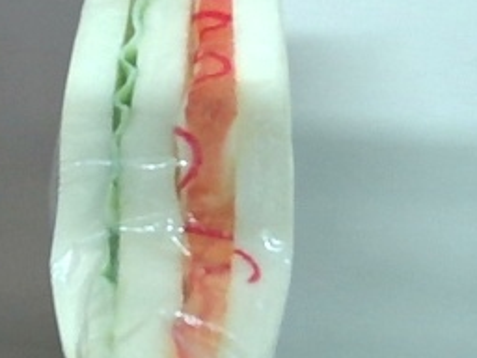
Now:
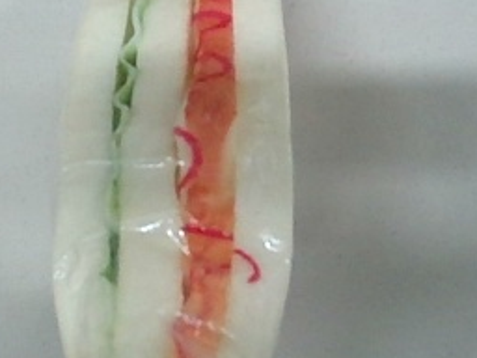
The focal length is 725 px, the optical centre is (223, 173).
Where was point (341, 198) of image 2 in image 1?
out of view
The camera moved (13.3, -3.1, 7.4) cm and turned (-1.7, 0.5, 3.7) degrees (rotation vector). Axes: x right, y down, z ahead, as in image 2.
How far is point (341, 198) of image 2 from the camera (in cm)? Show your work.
In image 1: out of view, so can't triangulate
Depth by eye ≈ 24.8 cm
